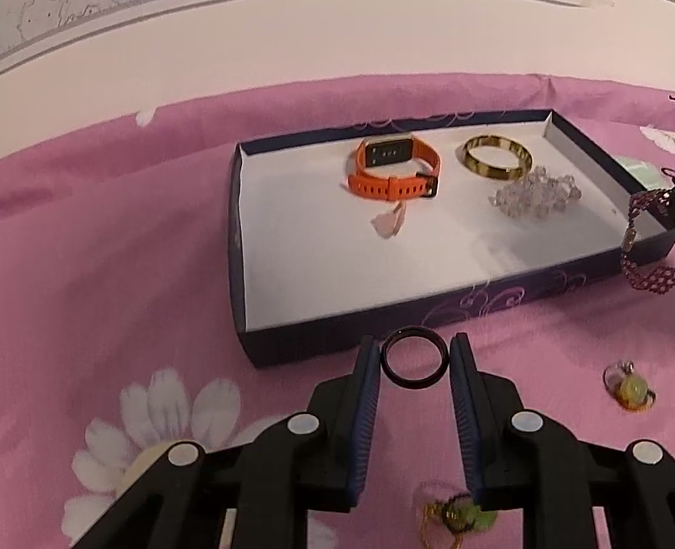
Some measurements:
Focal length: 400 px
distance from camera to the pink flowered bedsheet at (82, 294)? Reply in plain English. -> The camera sees the pink flowered bedsheet at (82, 294) at a depth of 24.0 cm.
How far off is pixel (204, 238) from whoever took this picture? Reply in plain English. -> From the lens, pixel (204, 238) is about 27.0 cm away.
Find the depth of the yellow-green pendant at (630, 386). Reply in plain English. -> The distance from the camera to the yellow-green pendant at (630, 386) is 15.7 cm.
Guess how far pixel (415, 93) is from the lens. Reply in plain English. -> The camera sees pixel (415, 93) at a depth of 36.6 cm.
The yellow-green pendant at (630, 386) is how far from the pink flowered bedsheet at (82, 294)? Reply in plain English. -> Going straight from the pink flowered bedsheet at (82, 294) to the yellow-green pendant at (630, 386) covers 33.8 cm.
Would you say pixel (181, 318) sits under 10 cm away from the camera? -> No
